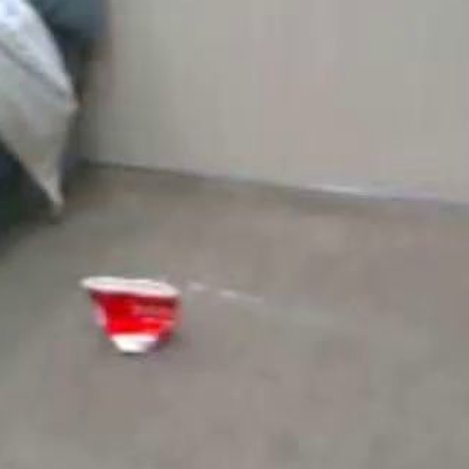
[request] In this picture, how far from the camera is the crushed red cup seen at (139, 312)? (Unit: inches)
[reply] 43.9
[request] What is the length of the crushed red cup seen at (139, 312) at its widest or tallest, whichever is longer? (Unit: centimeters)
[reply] 13.1
